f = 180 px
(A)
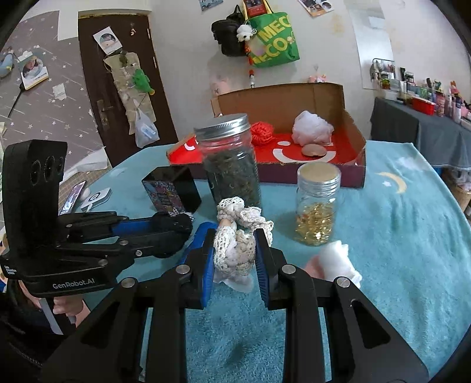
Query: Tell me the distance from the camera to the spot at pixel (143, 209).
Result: The camera depth at the spot at pixel (143, 209) is 30.1 cm.
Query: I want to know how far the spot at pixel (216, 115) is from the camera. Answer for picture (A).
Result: The camera sees the spot at pixel (216, 115) at a depth of 50.3 cm.
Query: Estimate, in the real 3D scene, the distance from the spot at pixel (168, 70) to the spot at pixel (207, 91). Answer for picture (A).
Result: Between the spot at pixel (168, 70) and the spot at pixel (207, 91), the distance is 51.7 cm.
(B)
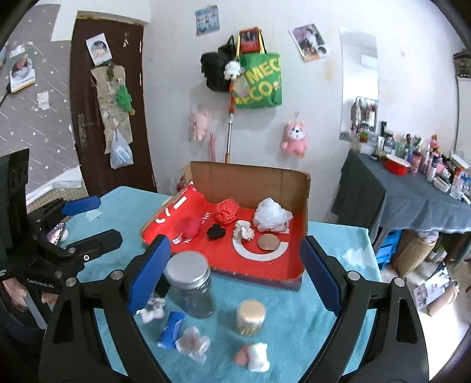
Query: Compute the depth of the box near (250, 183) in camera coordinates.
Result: The distance between the camera and the box near (250, 183) comes out to 51.5 cm.
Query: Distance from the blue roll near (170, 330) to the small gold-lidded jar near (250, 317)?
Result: The distance separating the small gold-lidded jar near (250, 317) and the blue roll near (170, 330) is roughly 13.9 cm.
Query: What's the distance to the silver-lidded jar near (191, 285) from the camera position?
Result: In camera coordinates, the silver-lidded jar near (191, 285) has a depth of 19.9 cm.
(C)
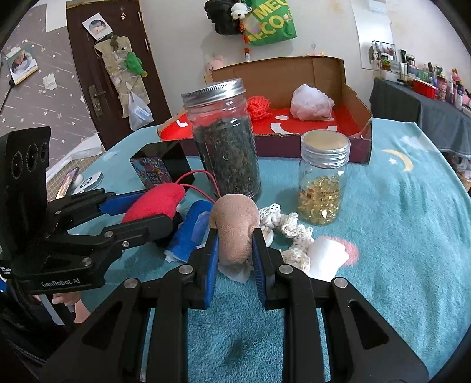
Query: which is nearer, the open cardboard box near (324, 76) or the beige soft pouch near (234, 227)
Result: When the open cardboard box near (324, 76) and the beige soft pouch near (234, 227) are compared by distance to the camera, the closer is the beige soft pouch.
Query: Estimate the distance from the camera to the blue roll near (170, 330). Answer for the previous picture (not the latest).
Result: From the look of it, the blue roll near (170, 330) is 21.4 cm from the camera.
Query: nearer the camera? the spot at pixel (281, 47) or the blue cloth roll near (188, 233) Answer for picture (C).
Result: Of the spot at pixel (281, 47) and the blue cloth roll near (188, 233), the lower depth value goes to the blue cloth roll near (188, 233).
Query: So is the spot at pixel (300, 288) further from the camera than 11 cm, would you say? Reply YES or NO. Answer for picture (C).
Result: NO
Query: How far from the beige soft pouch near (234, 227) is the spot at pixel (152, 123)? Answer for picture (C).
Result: A straight line from the spot at pixel (152, 123) to the beige soft pouch near (234, 227) would be 170.8 cm long.
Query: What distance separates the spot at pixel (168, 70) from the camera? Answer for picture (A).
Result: The camera is separated from the spot at pixel (168, 70) by 142.6 cm.
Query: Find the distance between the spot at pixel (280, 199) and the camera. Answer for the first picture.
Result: In camera coordinates, the spot at pixel (280, 199) has a depth of 24.9 cm.
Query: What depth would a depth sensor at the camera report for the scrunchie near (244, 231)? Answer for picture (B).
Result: The scrunchie near (244, 231) sits 40.1 cm from the camera.
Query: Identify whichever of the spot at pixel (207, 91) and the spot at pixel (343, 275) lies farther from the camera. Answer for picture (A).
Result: In terms of distance to the camera, between the spot at pixel (207, 91) and the spot at pixel (343, 275) the larger belongs to the spot at pixel (207, 91).
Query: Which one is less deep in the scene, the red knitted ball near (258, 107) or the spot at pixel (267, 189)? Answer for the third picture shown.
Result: Between the spot at pixel (267, 189) and the red knitted ball near (258, 107), the nearer to the camera turns out to be the spot at pixel (267, 189).
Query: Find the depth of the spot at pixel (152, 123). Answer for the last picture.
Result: From the look of it, the spot at pixel (152, 123) is 150.9 cm from the camera.
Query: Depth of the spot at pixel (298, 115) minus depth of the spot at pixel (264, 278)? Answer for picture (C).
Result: From the viewpoint, the spot at pixel (298, 115) is farther than the spot at pixel (264, 278) by approximately 27.4 cm.
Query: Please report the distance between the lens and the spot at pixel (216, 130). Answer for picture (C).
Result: Relative to the camera, the spot at pixel (216, 130) sits at a depth of 14.6 cm.
